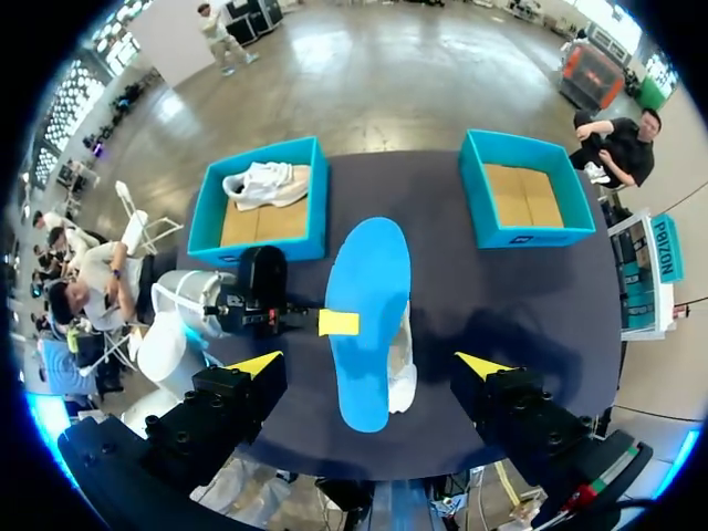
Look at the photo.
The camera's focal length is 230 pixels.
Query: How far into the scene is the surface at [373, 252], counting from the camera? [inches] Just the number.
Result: 10
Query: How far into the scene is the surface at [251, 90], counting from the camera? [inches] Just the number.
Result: 78
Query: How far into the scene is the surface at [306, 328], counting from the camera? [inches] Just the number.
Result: 9
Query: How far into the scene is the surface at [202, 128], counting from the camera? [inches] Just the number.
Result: 75
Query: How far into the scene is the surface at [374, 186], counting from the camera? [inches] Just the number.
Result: 25
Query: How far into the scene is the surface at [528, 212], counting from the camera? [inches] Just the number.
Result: 23
